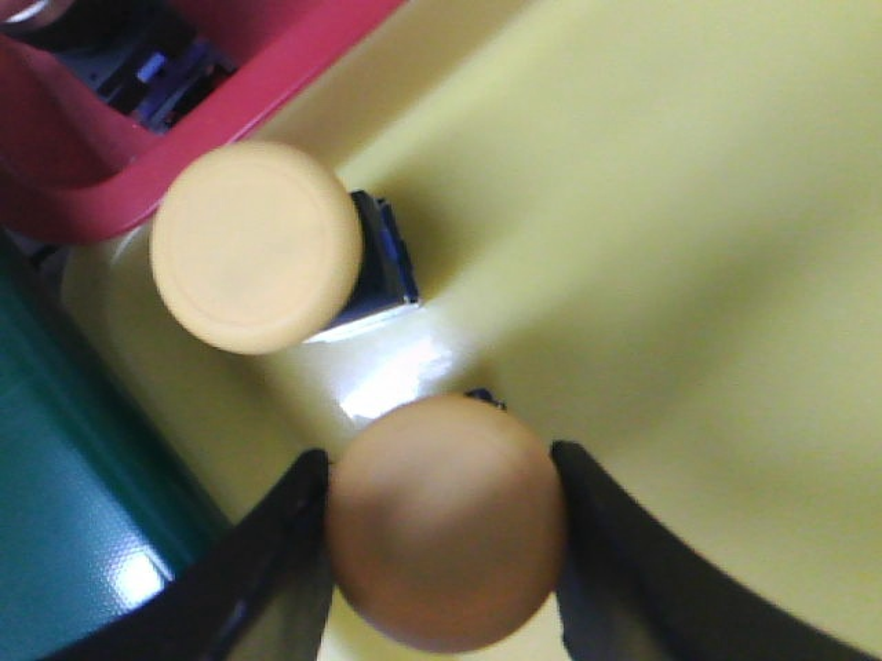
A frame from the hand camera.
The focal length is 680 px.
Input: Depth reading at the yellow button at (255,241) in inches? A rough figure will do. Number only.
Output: 5
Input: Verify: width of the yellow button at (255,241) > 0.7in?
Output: yes
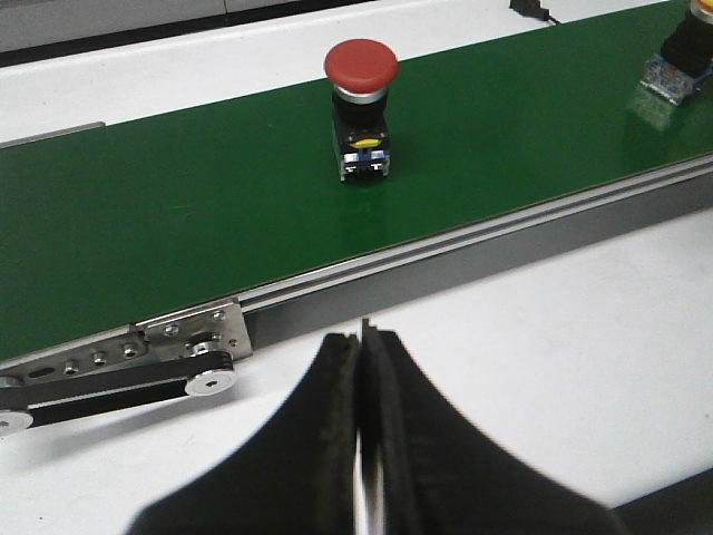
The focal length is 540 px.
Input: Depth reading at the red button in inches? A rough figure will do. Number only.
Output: 11
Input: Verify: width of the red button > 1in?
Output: yes
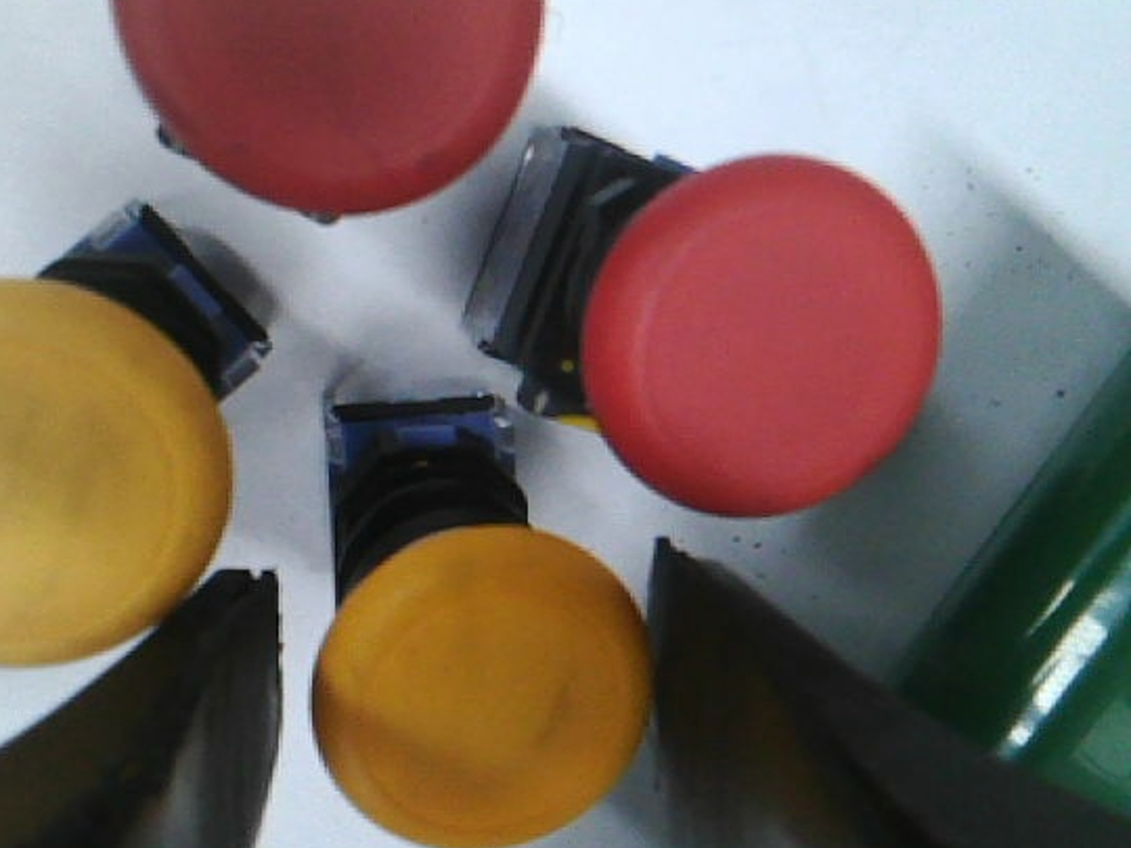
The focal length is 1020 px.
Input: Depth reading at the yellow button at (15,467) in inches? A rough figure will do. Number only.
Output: 4
